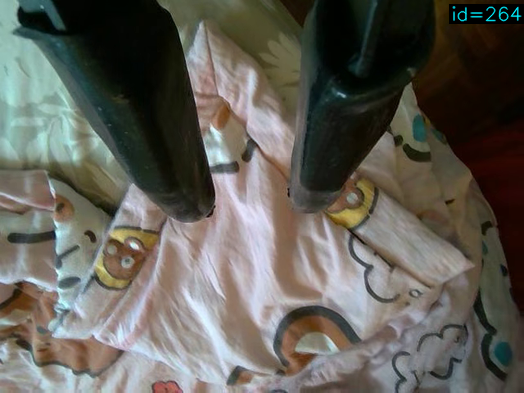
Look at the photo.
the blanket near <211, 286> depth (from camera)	344 millimetres
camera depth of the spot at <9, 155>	352 millimetres
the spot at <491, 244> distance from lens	465 millimetres
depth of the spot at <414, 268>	290 millimetres
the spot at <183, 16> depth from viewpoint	282 millimetres
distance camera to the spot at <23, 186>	344 millimetres
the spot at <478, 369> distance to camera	383 millimetres
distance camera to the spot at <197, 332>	360 millimetres
